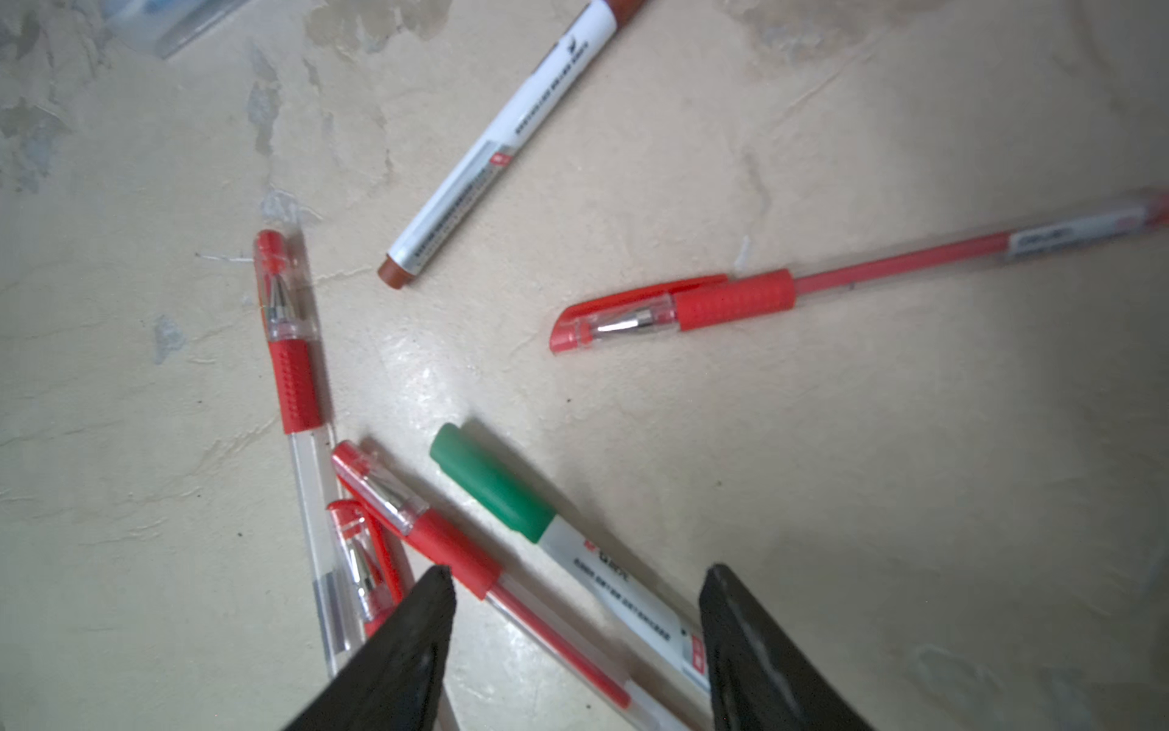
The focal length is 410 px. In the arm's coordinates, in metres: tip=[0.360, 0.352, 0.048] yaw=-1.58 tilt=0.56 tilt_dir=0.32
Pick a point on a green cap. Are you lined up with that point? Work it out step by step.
Green cap: pixel (491, 491)
Where the gripper would land: (598, 553)
Error right in the picture ≈ -0.031 m
Error up in the picture ≈ 0.016 m
Picture right, in the arm's axes = (cos(yaw), sin(yaw)) = (cos(-1.58), sin(-1.58)) = (-0.009, -1.000)
Picture up, in the arm's axes = (-sin(yaw), cos(yaw)) = (1.000, -0.009)
Move = error right × picture right + error up × picture up = -0.031 × (-0.009, -1.000) + 0.016 × (1.000, -0.009) = (0.016, 0.031) m
Target = tip + move = (0.360, 0.352) + (0.016, 0.031) = (0.376, 0.383) m
Length of the move = √(0.016² + 0.031²) = 0.035 m
Lined up (within 0.02 m)? 0.035 ≥ 0.02, so no
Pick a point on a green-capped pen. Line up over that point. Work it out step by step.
Green-capped pen: pixel (607, 586)
Where the gripper would land: (598, 553)
Error right in the picture ≈ 0.002 m
Error up in the picture ≈ -0.009 m
Picture right, in the arm's axes = (cos(yaw), sin(yaw)) = (cos(-1.58), sin(-1.58)) = (-0.009, -1.000)
Picture up, in the arm's axes = (-sin(yaw), cos(yaw)) = (1.000, -0.009)
Move = error right × picture right + error up × picture up = 0.002 × (-0.009, -1.000) + (-0.009) × (1.000, -0.009) = (-0.009, -0.002) m
Target = tip + move = (0.360, 0.352) + (-0.009, -0.002) = (0.351, 0.350) m
Length of the move = √((-0.009)² + (-0.002)²) = 0.009 m
Lined up before the move (within 0.02 m)? 0.009 < 0.02, so yes
